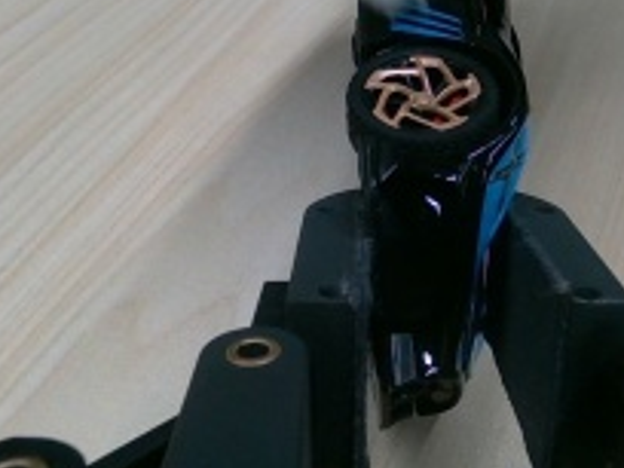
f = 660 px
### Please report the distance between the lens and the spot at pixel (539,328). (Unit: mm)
76 mm

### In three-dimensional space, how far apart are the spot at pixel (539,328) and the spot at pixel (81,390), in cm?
10.4 cm

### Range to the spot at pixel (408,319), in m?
0.087 m

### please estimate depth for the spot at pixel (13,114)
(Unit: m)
0.204 m

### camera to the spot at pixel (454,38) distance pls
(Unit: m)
0.083 m

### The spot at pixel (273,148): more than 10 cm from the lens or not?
yes

